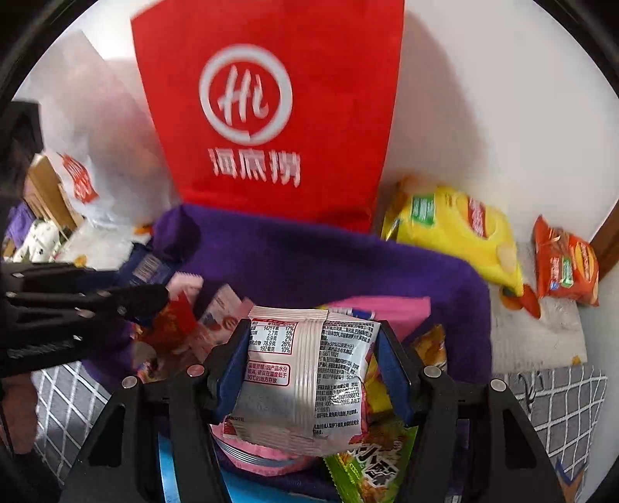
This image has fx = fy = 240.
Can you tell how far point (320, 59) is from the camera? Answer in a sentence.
Seen from the camera, point (320, 59) lies at a depth of 10.9 centimeters.
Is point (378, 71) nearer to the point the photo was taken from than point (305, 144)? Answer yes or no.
yes
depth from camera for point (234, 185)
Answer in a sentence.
Relative to the camera, point (234, 185) sits at a depth of 21.6 centimeters.
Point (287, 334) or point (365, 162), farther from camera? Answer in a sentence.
Of the pair point (287, 334) and point (365, 162), the one farther out is point (365, 162).
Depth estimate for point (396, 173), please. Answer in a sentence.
Seen from the camera, point (396, 173) lies at a depth of 27.4 centimeters.
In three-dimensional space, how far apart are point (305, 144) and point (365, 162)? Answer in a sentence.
Taking depth into account, point (305, 144) and point (365, 162) are 4.7 centimeters apart.
